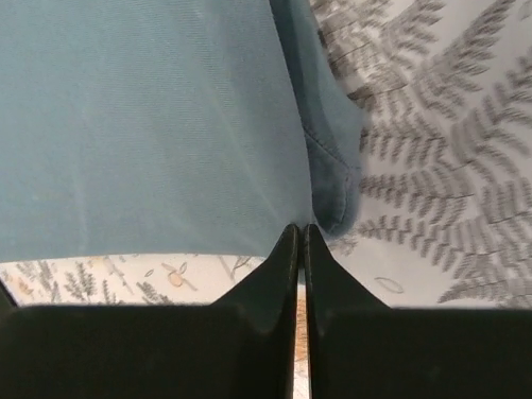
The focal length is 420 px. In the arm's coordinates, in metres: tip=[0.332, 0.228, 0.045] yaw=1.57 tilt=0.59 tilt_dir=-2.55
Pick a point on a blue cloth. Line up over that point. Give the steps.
Blue cloth: pixel (143, 117)
Where the gripper would land: (325, 203)
Gap right in the picture ≈ -0.084 m
Gap up in the picture ≈ 0.030 m
Picture right, in the arm's axes = (cos(yaw), sin(yaw)) = (cos(1.57), sin(1.57)) = (0.001, 1.000)
Picture up, in the arm's axes = (-sin(yaw), cos(yaw)) = (-1.000, 0.001)
Move = gap right × picture right + gap up × picture up = -0.084 × (0.001, 1.000) + 0.030 × (-1.000, 0.001) = (-0.030, -0.084) m
New position = tip + move = (0.332, 0.228) + (-0.030, -0.084) = (0.302, 0.144) m
Distance to move = √((-0.030)² + (-0.084)²) = 0.089 m
Lined up already (within 0.02 m)? 0.089 ≥ 0.02, so no
